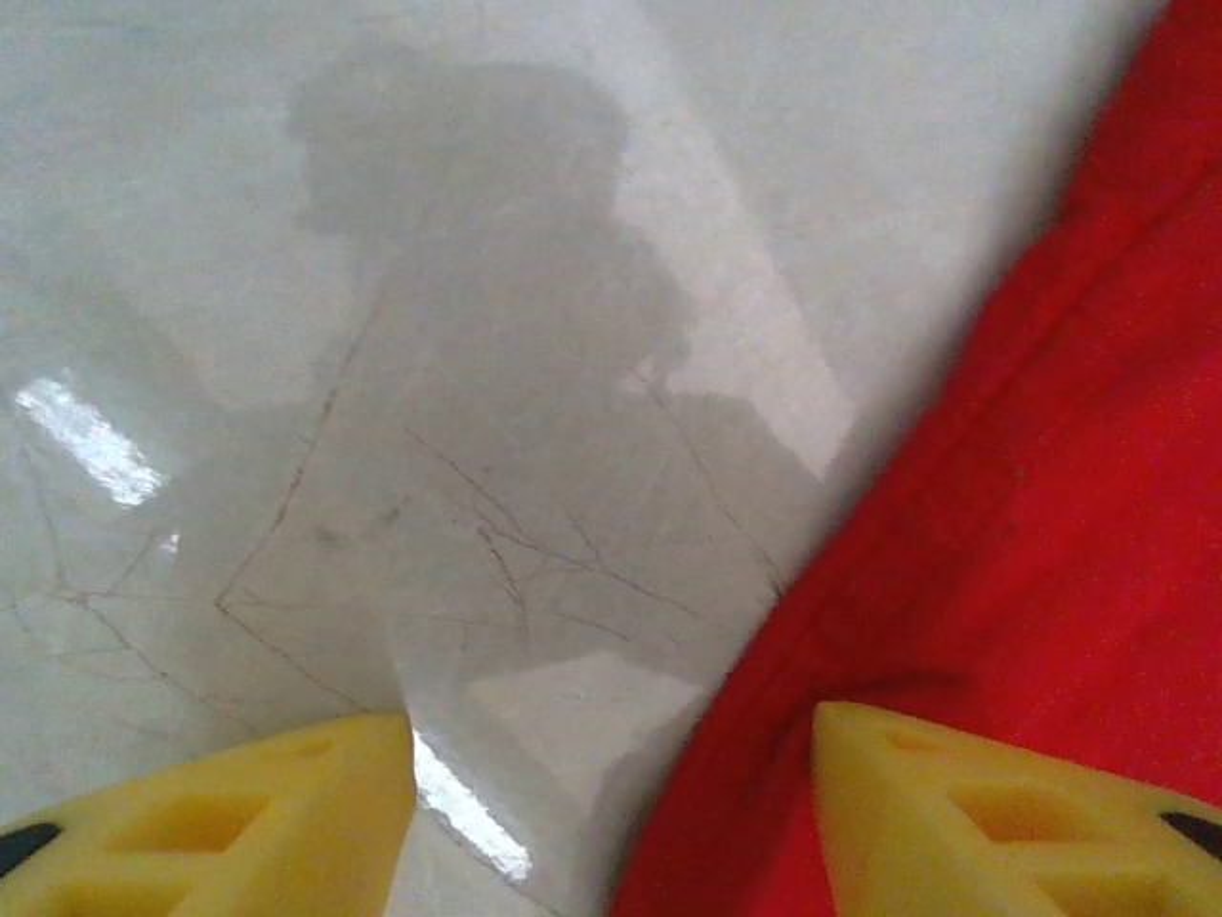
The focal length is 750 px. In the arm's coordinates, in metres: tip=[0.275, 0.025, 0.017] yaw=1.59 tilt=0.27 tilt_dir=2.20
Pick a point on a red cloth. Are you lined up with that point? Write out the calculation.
Red cloth: at (1020, 587)
Where the gripper would land: (603, 735)
Gap right in the image: about 0.052 m
Gap up in the image: about 0.018 m
Image right, in the arm's axes = (cos(yaw), sin(yaw)) = (cos(1.59), sin(1.59)) = (-0.019, 1.000)
Image up, in the arm's axes = (-sin(yaw), cos(yaw)) = (-1.000, -0.019)
Move = gap right * image right + gap up * image up = 0.052 * (-0.019, 1.000) + 0.018 * (-1.000, -0.019) = (-0.019, 0.052) m
Goal = tip + move = (0.275, 0.025) + (-0.019, 0.052) = (0.256, 0.077) m
Length of the move = sqrt((-0.019)^2 + 0.052^2) = 0.055 m
Lined up (within 0.02 m)? 0.055 >= 0.02, so no
